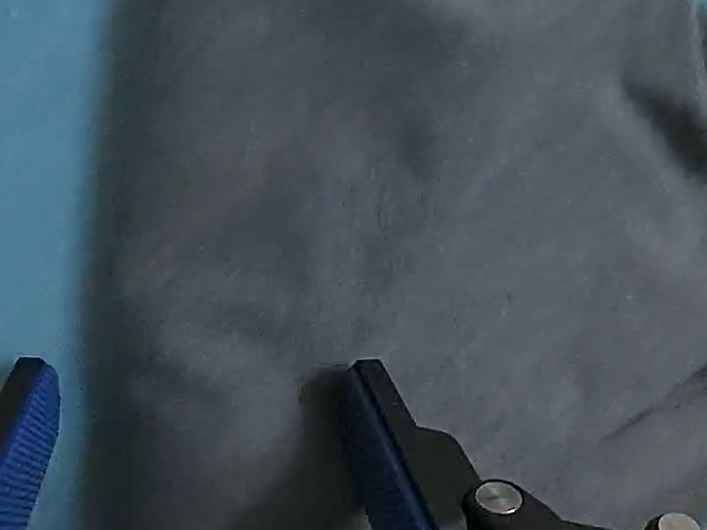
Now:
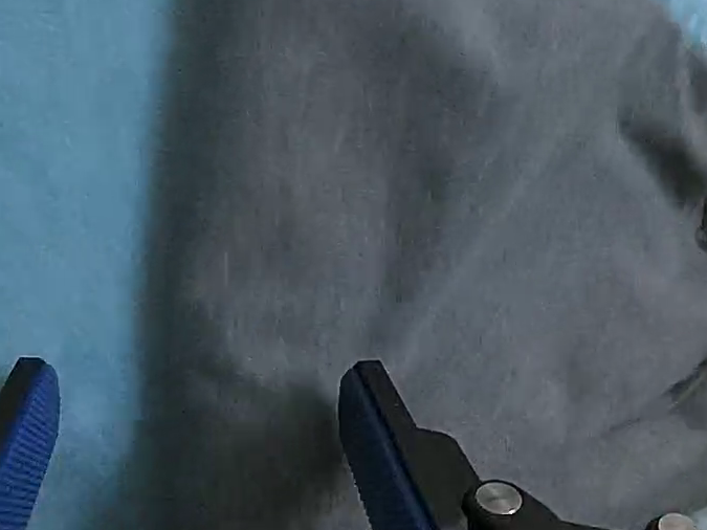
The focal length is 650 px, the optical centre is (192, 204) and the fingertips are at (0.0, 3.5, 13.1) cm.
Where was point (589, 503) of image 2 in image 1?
[598, 502]
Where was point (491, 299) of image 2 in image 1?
[489, 283]
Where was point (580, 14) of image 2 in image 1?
out of view
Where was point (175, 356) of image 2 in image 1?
[125, 356]
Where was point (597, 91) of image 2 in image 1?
[597, 53]
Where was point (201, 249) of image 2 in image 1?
[147, 241]
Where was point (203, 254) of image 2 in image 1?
[149, 245]
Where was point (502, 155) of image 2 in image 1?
[492, 125]
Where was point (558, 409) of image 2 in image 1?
[567, 402]
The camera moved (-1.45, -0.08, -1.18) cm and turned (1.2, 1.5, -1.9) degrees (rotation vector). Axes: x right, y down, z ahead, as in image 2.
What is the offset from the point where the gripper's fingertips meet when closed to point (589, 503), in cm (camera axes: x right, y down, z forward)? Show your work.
In image 1: (598, 502)
Lens distortion: too large to triangulate
Depth by eye ≈ 17.1 cm
Right of the camera ≈ 13.3 cm
Down from the camera ≈ 10.0 cm
From the fingertips = (right, down, depth) - fingertips = (13.3, 10.0, 17.1) - (0.0, 3.5, 13.1) = (13.3, 6.5, 4.0) cm
Is that point where the fingertips would close? no
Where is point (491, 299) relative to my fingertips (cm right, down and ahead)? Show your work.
In image 1: (489, 283)
Lens distortion: too large to triangulate
Depth by eye ≈ 15.9 cm
Right of the camera ≈ 8.0 cm
Down from the camera ≈ 2.5 cm
From the fingertips = (right, down, depth) - fingertips = (8.0, 2.5, 15.9) - (0.0, 3.5, 13.1) = (8.0, -1.0, 2.8) cm
Is that point where the fingertips would close? no
